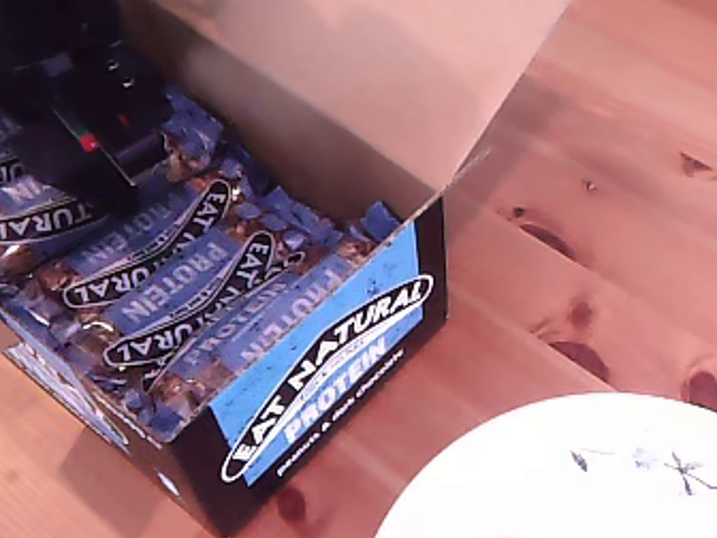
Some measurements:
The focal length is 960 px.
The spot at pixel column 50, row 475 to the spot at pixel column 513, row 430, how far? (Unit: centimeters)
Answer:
Around 19.7 centimeters, point to point.
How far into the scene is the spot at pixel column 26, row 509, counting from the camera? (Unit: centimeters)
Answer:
Its depth is about 41.1 centimeters.
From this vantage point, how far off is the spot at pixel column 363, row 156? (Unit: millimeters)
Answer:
The camera is 403 millimeters from the spot at pixel column 363, row 156.
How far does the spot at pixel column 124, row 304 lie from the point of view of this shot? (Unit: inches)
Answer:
I'd say 17.4 inches.
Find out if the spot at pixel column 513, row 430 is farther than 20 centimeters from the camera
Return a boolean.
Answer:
True
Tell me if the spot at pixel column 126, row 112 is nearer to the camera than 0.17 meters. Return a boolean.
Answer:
False
